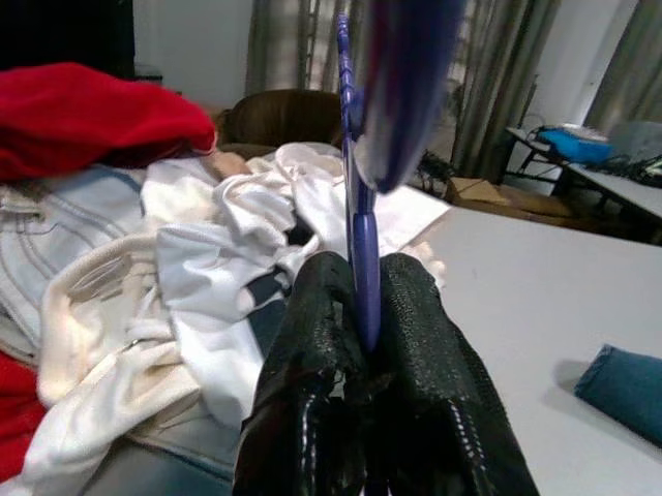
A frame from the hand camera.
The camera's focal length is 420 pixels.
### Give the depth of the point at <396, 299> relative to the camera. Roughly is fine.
In camera coordinates, the point at <396, 299> has a depth of 7 centimetres.

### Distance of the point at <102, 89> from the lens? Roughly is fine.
The range from the camera to the point at <102, 89> is 31 centimetres.

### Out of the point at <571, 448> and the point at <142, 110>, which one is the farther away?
Between the point at <142, 110> and the point at <571, 448>, the one that lies farther from the camera is the point at <142, 110>.

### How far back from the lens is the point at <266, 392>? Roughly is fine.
Measured from the camera, the point at <266, 392> is 6 centimetres away.

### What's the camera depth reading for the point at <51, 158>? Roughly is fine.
The point at <51, 158> lies at roughly 30 centimetres from the camera.

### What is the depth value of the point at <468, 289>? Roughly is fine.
The range from the camera to the point at <468, 289> is 45 centimetres.

